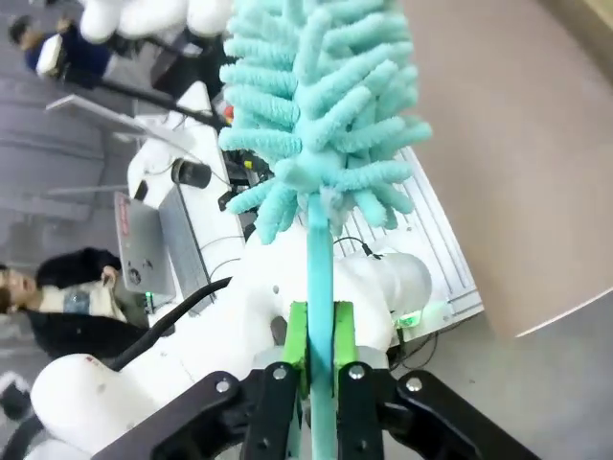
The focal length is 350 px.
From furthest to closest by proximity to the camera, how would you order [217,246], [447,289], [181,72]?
[181,72] → [217,246] → [447,289]

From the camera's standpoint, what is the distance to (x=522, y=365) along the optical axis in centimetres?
112.8

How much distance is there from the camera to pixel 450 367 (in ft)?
4.302

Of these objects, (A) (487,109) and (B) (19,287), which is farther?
(B) (19,287)

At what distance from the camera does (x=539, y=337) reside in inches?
43.54

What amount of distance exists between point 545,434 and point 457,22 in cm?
146.4

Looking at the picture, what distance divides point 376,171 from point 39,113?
4198 mm

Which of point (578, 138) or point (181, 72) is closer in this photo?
point (578, 138)

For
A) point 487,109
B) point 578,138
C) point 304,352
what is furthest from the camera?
point 487,109

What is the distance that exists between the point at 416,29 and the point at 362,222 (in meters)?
0.468

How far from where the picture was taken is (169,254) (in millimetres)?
1124

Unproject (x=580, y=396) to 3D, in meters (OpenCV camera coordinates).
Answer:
(1.070, 0.620, 0.937)

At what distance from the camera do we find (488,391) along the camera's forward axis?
1192mm

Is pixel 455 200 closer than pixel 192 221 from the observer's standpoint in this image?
Yes

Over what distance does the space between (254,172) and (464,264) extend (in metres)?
0.660

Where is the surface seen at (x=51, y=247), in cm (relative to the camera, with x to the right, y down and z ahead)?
(-230.1, 9.4, 252.2)

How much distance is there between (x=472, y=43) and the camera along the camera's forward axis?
0.545 meters

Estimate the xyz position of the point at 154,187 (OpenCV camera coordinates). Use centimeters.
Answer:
(-59.0, -19.4, 124.7)

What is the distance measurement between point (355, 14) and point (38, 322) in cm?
171.0

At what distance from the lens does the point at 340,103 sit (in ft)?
0.328

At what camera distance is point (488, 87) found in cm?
52.8

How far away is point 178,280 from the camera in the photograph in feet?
3.520

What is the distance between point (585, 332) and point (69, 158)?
437.9 centimetres
